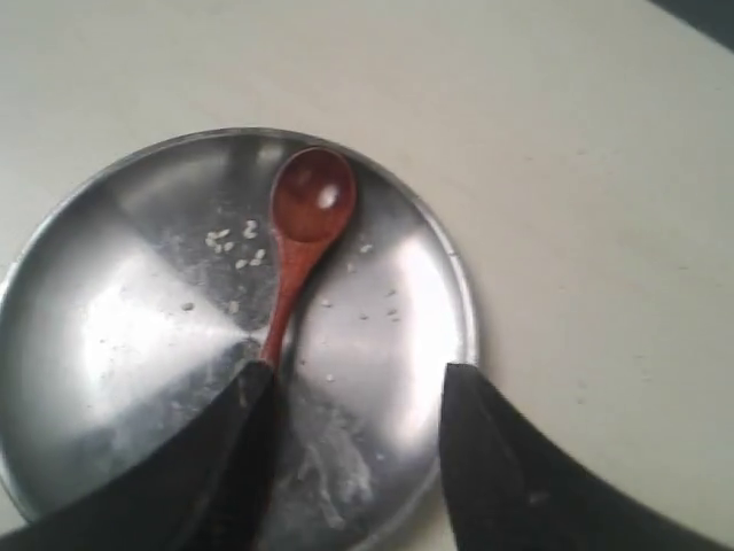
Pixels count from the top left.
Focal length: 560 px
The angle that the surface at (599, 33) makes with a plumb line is 90 degrees.
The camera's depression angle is 68 degrees.
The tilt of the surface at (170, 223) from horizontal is 9 degrees.
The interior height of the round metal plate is 1.2 cm.
